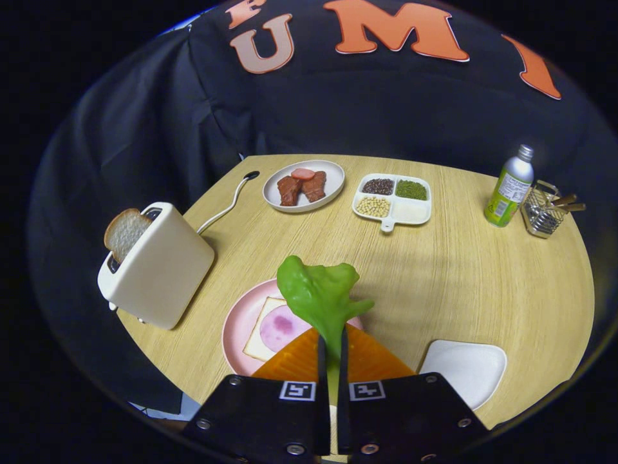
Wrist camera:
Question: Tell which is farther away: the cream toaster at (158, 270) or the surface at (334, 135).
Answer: The surface at (334, 135).

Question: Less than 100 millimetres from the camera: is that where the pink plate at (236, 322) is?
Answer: No.

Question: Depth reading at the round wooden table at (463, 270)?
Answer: 265 millimetres.

